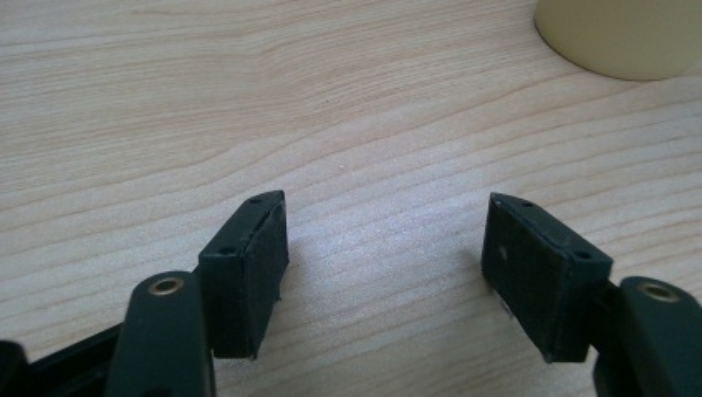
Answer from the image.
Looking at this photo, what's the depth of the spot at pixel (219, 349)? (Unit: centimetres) 6.9 centimetres
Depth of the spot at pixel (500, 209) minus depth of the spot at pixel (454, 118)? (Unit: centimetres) -5.3 centimetres
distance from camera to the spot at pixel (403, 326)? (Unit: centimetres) 9.8 centimetres
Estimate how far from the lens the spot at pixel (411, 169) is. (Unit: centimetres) 12.4 centimetres
